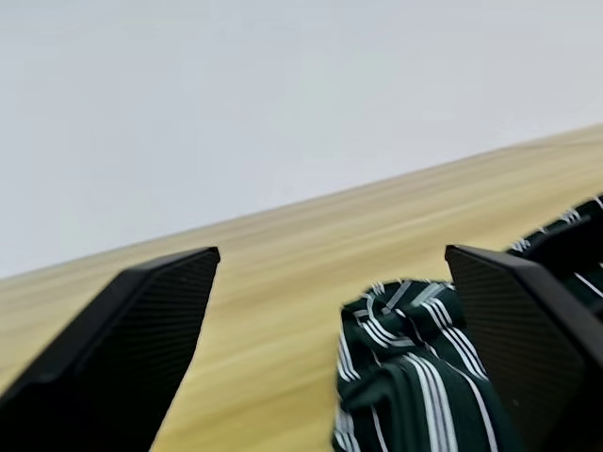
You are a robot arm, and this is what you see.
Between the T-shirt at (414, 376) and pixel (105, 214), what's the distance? approx. 60.7 centimeters
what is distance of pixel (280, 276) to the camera approx. 37.3 centimeters
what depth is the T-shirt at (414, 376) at approx. 16.7 centimeters
